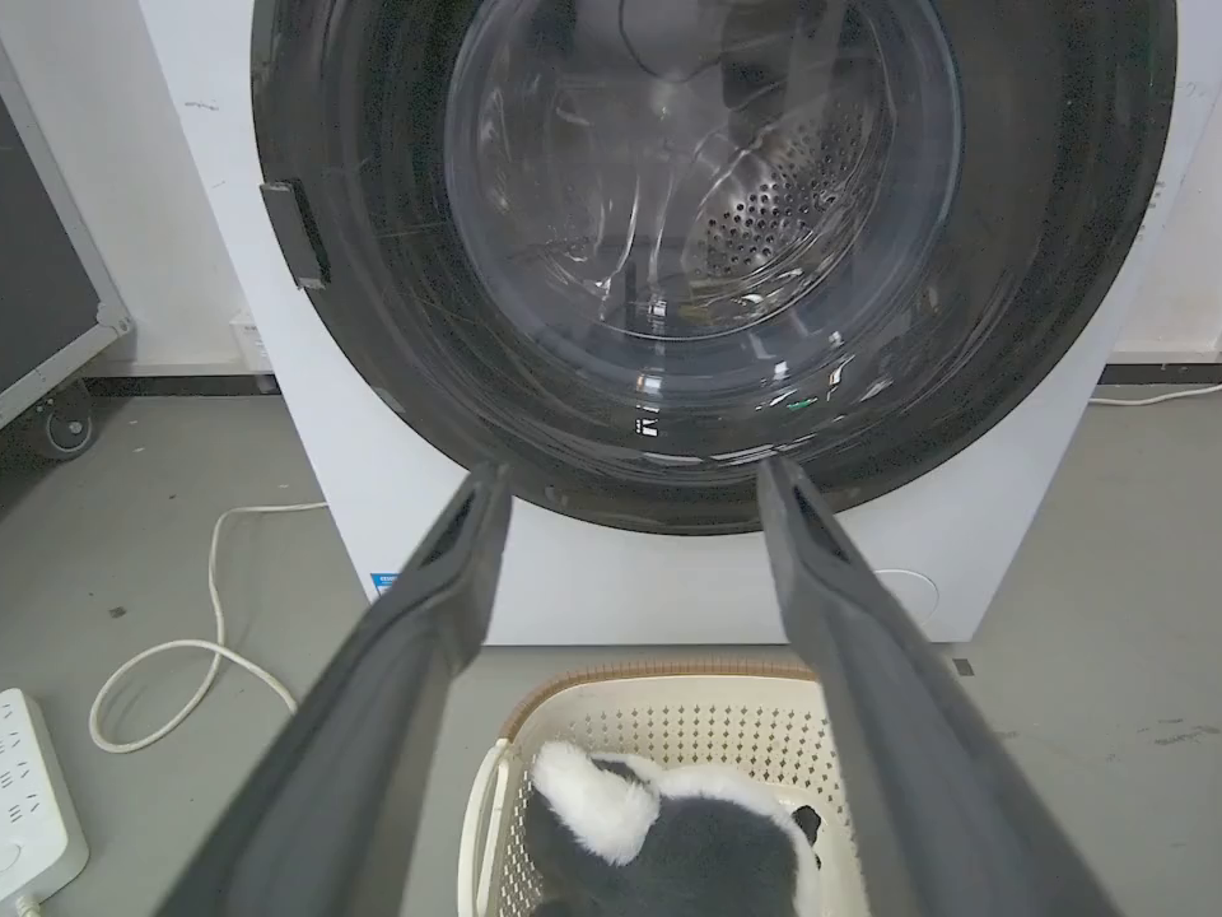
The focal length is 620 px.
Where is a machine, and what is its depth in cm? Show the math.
Pixel: (660, 240)
Endpoints: (257, 322), (1120, 322)
Size in pixels = 1120 - 257 = 863 px
Real size ≈ 59.0 cm
Distance from the camera = focal length · real size / size in pixels = 620 · 59.0 / 863 = 42.4 cm
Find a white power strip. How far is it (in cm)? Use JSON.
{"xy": [9, 842], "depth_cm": 49.4}
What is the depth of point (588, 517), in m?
0.47
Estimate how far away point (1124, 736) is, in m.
0.58
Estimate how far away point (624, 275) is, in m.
0.45
